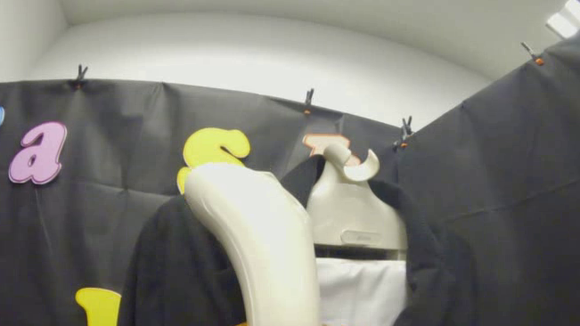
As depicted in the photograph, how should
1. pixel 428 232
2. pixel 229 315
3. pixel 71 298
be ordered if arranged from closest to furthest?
pixel 229 315 → pixel 428 232 → pixel 71 298

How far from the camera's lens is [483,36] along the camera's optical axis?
1.24 metres

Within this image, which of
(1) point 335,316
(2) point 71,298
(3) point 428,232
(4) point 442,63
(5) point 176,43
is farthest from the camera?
(4) point 442,63

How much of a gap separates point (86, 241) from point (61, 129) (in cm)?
40.1

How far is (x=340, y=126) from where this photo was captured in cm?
95.8

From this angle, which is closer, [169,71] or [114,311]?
[114,311]

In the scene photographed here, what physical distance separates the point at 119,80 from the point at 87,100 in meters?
0.13

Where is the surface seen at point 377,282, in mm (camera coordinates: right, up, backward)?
(78, -118, -224)

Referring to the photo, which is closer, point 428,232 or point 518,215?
point 428,232

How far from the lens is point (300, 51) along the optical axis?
1196 millimetres

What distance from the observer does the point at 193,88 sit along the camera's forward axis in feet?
2.75

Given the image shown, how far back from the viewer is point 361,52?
1.30m

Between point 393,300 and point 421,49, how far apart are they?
5.733 feet

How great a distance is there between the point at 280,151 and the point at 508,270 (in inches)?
27.42

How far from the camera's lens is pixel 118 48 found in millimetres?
1030

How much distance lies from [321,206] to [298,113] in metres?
0.72

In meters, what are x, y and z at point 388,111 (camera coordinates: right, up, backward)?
(0.395, 0.250, -1.106)

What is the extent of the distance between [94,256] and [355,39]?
154.2 cm

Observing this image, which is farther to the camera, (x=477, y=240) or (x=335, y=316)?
(x=477, y=240)

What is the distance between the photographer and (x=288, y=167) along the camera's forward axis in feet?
2.72

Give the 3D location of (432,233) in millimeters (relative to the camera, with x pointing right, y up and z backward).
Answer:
(155, -82, -274)

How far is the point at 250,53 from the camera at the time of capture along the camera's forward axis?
3.809 feet

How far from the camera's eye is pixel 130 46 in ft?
3.44
